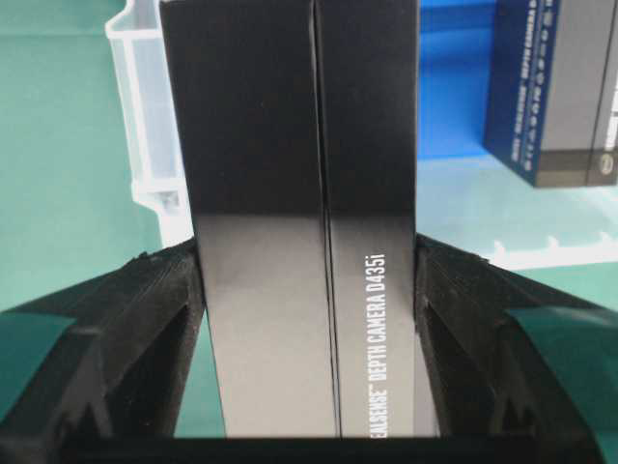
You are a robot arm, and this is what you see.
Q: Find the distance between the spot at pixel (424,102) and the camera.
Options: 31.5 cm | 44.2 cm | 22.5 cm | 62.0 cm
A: 44.2 cm
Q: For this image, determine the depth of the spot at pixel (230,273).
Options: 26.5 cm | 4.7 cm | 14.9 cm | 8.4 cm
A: 14.9 cm
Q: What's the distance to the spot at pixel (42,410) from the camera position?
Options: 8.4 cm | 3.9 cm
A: 8.4 cm
